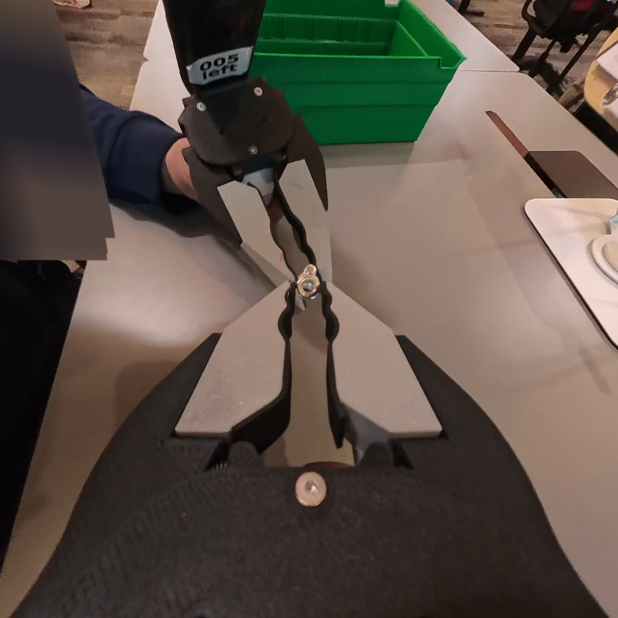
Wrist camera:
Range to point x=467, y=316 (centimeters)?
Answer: Roughly 26.3 centimeters from the viewpoint.
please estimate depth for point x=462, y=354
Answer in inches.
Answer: That's 9.6 inches.
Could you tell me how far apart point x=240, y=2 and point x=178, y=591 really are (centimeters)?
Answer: approx 19.3 centimeters
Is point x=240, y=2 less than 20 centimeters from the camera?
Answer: Yes
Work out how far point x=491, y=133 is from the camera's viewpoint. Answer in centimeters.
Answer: Maybe 43.2 centimeters.
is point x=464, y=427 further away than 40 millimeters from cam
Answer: Yes
